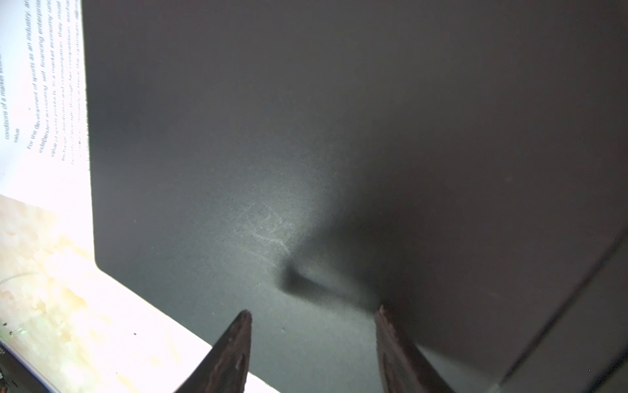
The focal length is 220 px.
Q: Estimate the distance between the camera and pixel 244,358. Answer in a sentence.
A: I'd say 8.4 centimeters.
Q: Compare the depth of pixel 321,87 and pixel 81,28; which is closer to the camera? Tell me briefly.
A: Looks like pixel 321,87.
Q: What's the distance from my viewpoint to pixel 560,288? Tell me briefly.
A: 6.6 centimeters from the camera.
Q: Please tell me the depth of pixel 240,118 as seen from the camera. Answer in a sentence.
A: It's 8.9 centimeters away.
Q: How far into the scene is pixel 287,213, counting from the camera? Answer in a sentence.
A: The camera is 9.2 centimeters from pixel 287,213.
